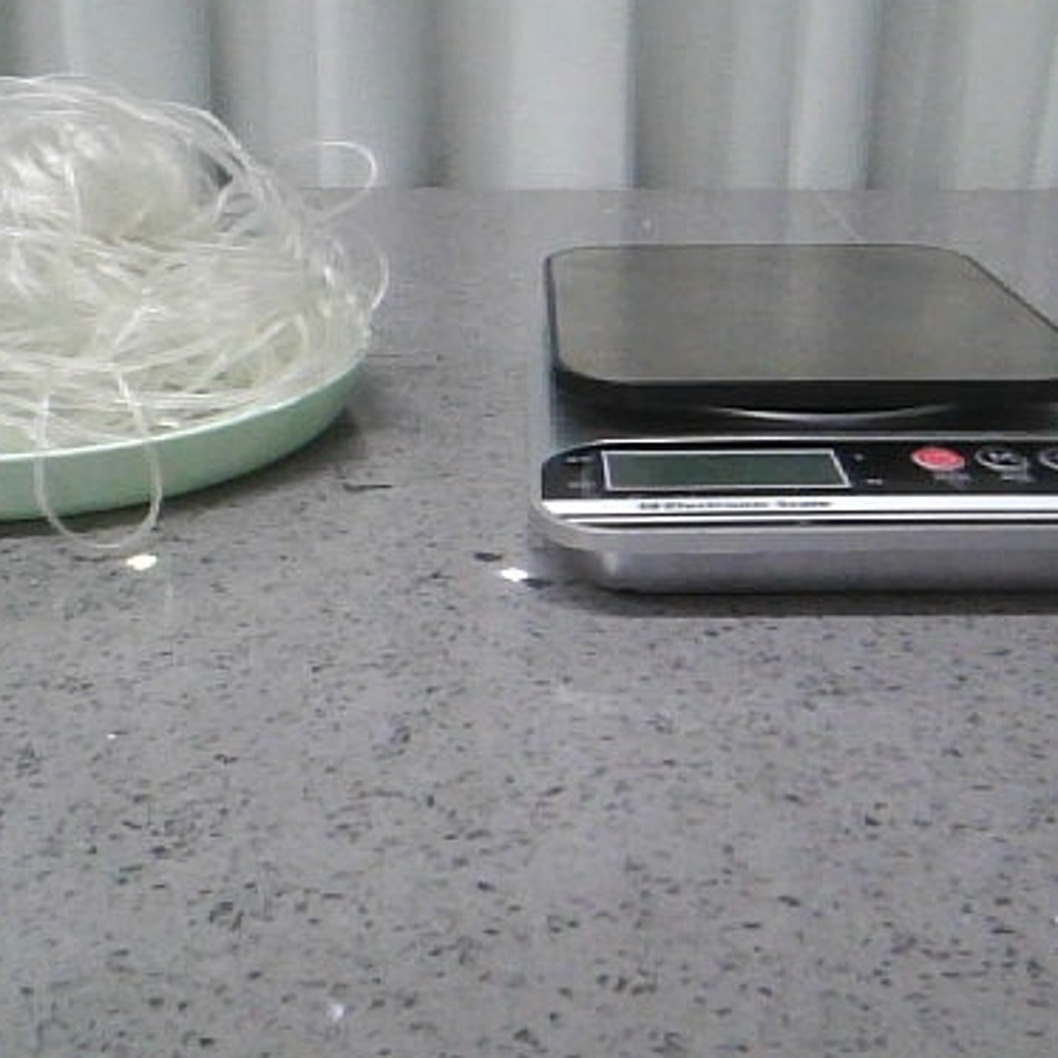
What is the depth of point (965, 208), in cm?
82.3
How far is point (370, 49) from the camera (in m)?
0.741
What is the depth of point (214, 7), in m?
0.798
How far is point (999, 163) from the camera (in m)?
0.814
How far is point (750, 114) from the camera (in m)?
0.809
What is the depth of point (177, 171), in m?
0.393
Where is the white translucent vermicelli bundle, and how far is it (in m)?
(29, 265), 0.343 m
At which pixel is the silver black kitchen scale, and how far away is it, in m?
(755, 418), 0.347 m
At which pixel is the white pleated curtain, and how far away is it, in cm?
(480, 32), 80.4 cm
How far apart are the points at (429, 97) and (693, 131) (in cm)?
15.7
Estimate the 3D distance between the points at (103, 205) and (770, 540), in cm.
20.7
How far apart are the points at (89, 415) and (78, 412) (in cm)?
0.3
